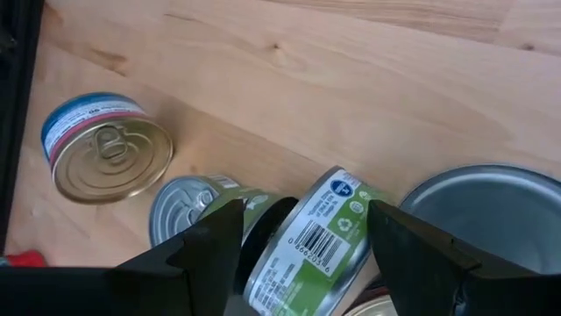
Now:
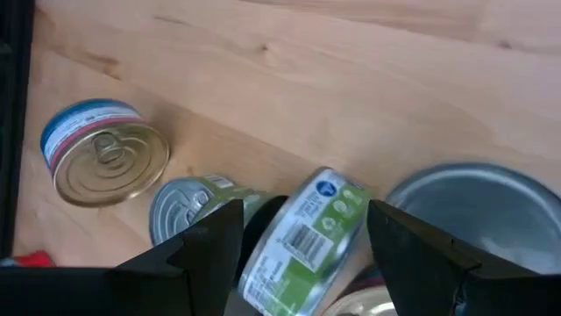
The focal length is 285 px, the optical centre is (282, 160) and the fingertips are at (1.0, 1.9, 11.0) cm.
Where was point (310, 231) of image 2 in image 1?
[325, 232]
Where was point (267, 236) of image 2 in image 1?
[279, 236]
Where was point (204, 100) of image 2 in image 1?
[211, 98]
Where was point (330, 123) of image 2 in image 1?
[340, 124]
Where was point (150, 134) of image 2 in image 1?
[154, 131]
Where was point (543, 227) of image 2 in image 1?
out of view
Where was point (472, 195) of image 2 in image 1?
[491, 200]
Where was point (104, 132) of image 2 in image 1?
[108, 126]
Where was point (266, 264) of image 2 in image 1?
[277, 266]
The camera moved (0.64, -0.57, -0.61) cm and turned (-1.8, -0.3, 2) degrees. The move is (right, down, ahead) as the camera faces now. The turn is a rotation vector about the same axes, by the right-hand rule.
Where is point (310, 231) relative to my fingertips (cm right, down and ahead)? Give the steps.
In image 1: (325, 232)
Lens distortion: small
Corrected for the turn = (325, 232) rotated by (1.8, 0.3, -2) degrees = (329, 221)
Shift in x = 329 − 310 = 19 px
Pixels from centre = 329 − 282 = 47 px
Depth = (focal length × move right − pixels from centre × move ahead) / shift = (285 × 0.64 − 47 × (-0.61)) / 19 = (182.4 − (-28.67)) / 19 = 211.07 / 19 = 11.1 cm
Right of the camera = (x − centre x) × depth / focal length = (310 − 282) × 11.1 / 285 = 1.1 cm
Down from the camera = (y − centre y) × depth / focal length = (231 − 160) × 11.1 / 285 = 2.8 cm
From the fingertips = (right, down, depth) − fingertips = (1.1, 2.8, 11.1) − (1.0, 1.9, 11.0) = (0.1, 0.9, 0.1) cm
Between the fingers? yes
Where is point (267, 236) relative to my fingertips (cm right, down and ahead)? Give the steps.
In image 1: (279, 236)
Lens distortion: small
Corrected for the turn = (279, 236) rotated by (1.8, 0.3, -2) degrees = (283, 227)
Shift in x = 283 − 267 = 16 px
Pixels from centre = 283 − 282 = 1 px
Depth = (focal length × move right − pixels from centre × move ahead) / shift = (285 × 0.64 − 1 × (-0.61)) / 16 = (182.4 − (-0.61)) / 16 = 183.01 / 16 = 11.4 cm
Right of the camera = (x − centre x) × depth / focal length = (267 − 282) × 11.4 / 285 = -0.6 cm
Down from the camera = (y − centre y) × depth / focal length = (236 − 160) × 11.4 / 285 = 3.0 cm
From the fingertips = (right, down, depth) − fingertips = (-0.6, 3.0, 11.4) − (1.0, 1.9, 11.0) = (-1.6, 1.1, 0.4) cm
Between the fingers? maybe
